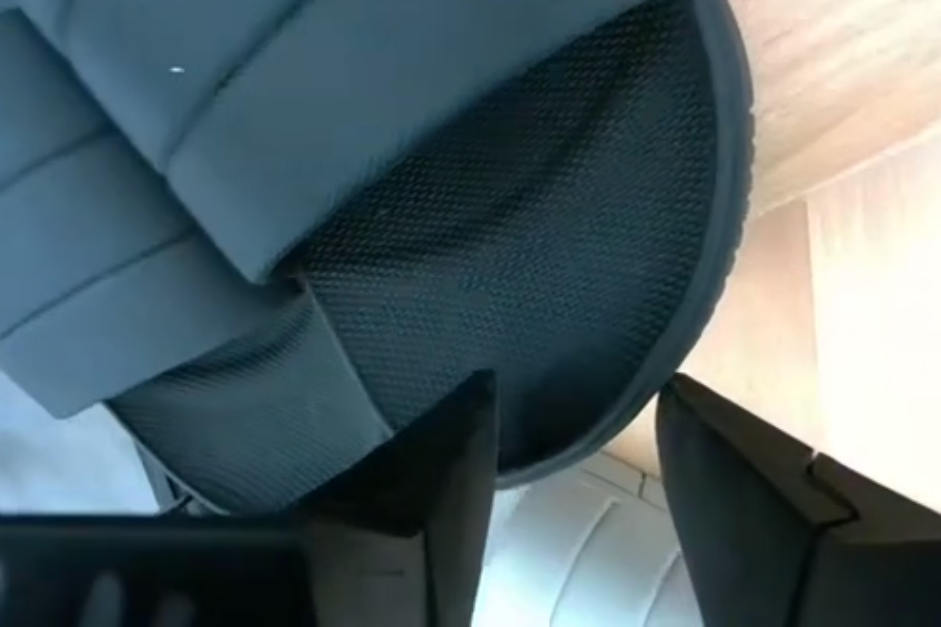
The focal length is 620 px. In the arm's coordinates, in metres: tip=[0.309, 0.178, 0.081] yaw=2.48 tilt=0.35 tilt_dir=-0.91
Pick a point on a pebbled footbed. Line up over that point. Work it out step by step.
Pebbled footbed: pixel (502, 268)
Spot straight below the gripper: (599, 368)
Offset right in the picture ≈ -0.021 m
Offset up in the picture ≈ 0.019 m
Picture right, in the arm's axes = (cos(yaw), sin(yaw)) = (cos(2.48), sin(2.48)) = (-0.789, 0.614)
Picture up, in the arm's axes = (-sin(yaw), cos(yaw)) = (-0.614, -0.789)
Move = offset right * picture right + offset up * picture up = -0.021 * (-0.789, 0.614) + 0.019 * (-0.614, -0.789) = (0.005, -0.028) m
New position = tip + move = (0.309, 0.178) + (0.005, -0.028) = (0.314, 0.150) m
Distance to move = sqrt(0.005^2 + (-0.028)^2) = 0.028 m
Lined up already (within 0.02 m)? 0.028 >= 0.02, so no
